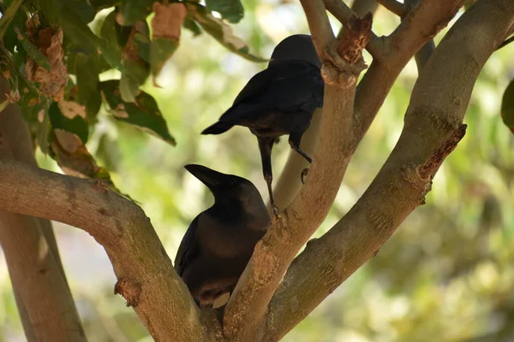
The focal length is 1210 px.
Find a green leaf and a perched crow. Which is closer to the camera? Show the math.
Green leaf: pixel (221, 32), depth ≈ 158.4 cm
Perched crow: pixel (278, 101), depth ≈ 178.4 cm
Depths: 158.4 < 178.4
Answer: green leaf
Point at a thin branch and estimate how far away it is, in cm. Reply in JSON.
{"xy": [308, 195], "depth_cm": 143.5}
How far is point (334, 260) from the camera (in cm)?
156.3
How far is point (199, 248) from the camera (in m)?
1.896
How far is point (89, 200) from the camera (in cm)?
144.7
